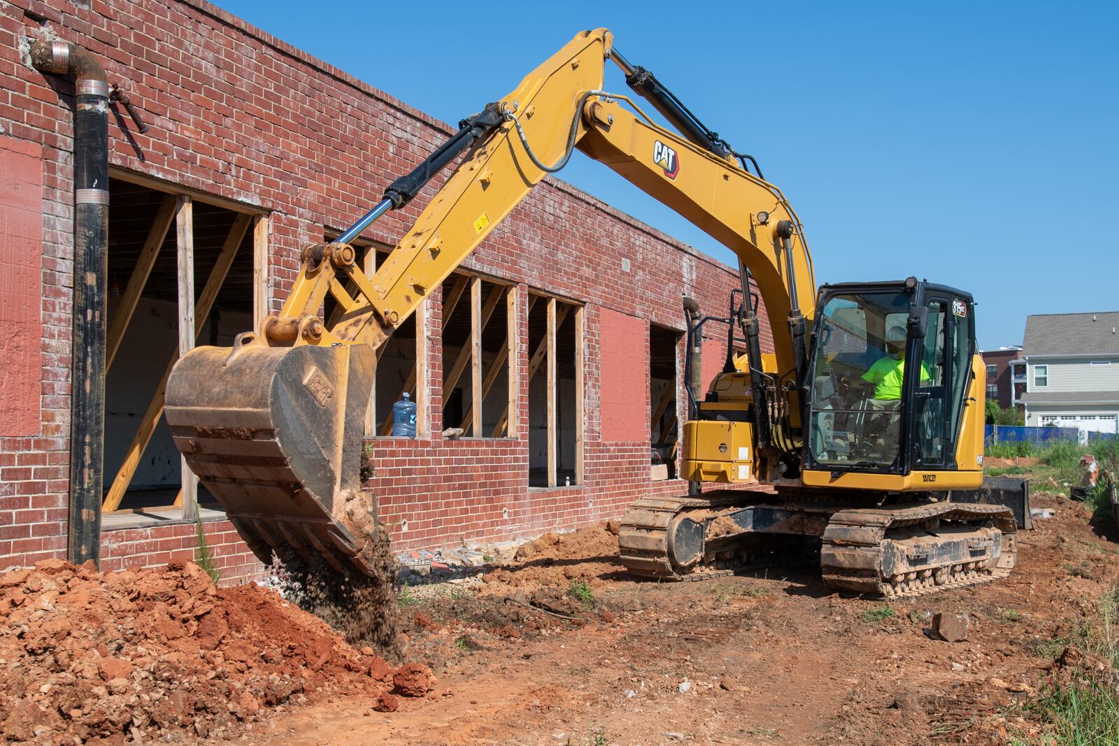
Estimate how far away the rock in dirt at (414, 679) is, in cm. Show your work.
Edges: (392, 680), (436, 680)
Actual size ≈ 25.8 cm
Apparent size = 436 - 392 = 44 px
Focal length ≈ 980 px
Depth = focal length * actual size / apparent size = 980 * 25.8 / 44 = 574.6 cm
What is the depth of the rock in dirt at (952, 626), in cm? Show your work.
Edges: (931, 626), (968, 626)
Actual size ≈ 28.7 cm
Apparent size = 968 - 931 = 37 px
Depth = focal length * actual size / apparent size = 980 * 28.7 / 37 = 760.2 cm
